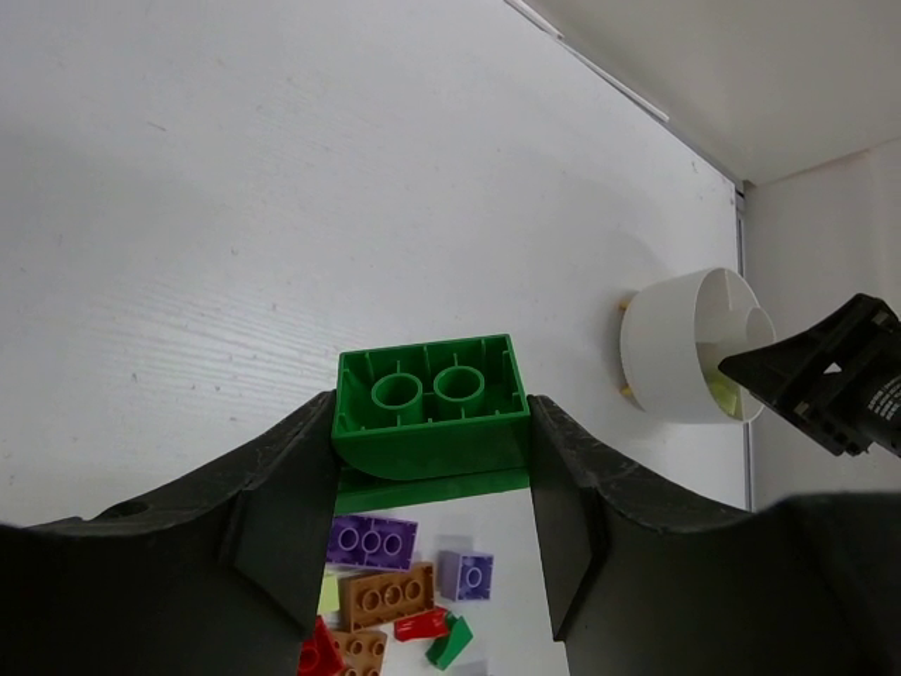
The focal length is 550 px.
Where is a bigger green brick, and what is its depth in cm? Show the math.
Location: (430, 409)
Endpoints: (334, 421), (526, 399)
Size in pixels = √((526 - 334)² + (421 - 399)²) = 193 px
True size ≈ 4.8 cm
Depth = focal length · true size / size in pixels = 550 · 4.8 / 193 = 13.7 cm
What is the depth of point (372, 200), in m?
0.405
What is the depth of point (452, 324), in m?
0.434
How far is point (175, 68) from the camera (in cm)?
33.2
